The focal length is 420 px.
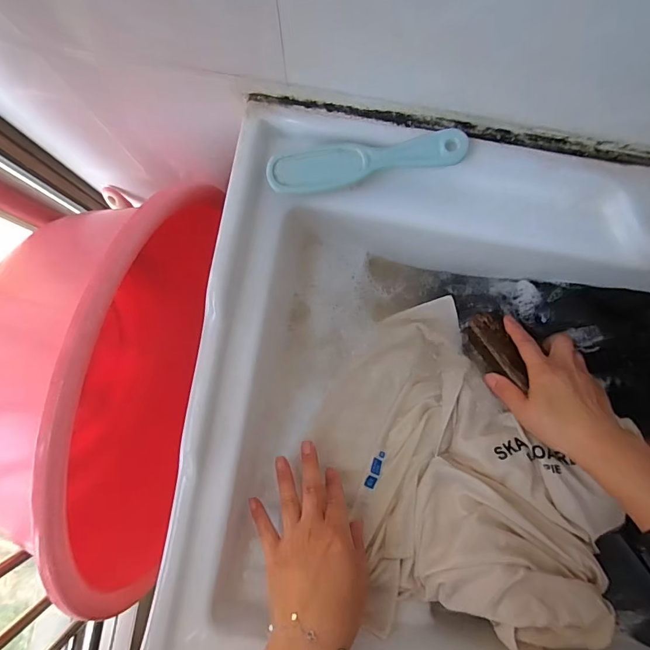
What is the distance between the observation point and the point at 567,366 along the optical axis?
1.345 feet

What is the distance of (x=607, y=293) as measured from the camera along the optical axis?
44.4 cm

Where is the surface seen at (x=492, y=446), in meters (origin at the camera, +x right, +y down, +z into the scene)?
(0.173, 0.125, 0.432)

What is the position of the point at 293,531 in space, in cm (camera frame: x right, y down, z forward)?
(-2.7, 17.6, 35.6)

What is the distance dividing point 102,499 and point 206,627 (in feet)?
1.485

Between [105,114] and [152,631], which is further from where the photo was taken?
[105,114]

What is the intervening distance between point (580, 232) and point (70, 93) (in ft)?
2.069

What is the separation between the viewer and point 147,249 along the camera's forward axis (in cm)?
74.7

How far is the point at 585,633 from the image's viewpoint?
358 millimetres

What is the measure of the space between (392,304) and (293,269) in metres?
0.117

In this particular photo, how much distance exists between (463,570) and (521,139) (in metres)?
0.375

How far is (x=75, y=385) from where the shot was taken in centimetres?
33.5

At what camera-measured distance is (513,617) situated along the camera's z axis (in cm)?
35.2

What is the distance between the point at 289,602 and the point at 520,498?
238mm

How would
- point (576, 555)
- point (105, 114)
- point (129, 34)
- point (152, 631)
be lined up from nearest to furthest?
point (152, 631) → point (576, 555) → point (129, 34) → point (105, 114)

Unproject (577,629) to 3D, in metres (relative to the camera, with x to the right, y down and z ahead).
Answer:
(0.216, 0.260, 0.357)

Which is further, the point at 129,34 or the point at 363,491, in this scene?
the point at 129,34

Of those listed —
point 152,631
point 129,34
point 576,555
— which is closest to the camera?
point 152,631

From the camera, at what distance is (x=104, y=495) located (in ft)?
2.330

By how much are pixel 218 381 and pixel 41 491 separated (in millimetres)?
156

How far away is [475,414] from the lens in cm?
44.2

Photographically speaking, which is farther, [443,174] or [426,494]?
[426,494]

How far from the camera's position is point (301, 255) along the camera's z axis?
45.7 centimetres
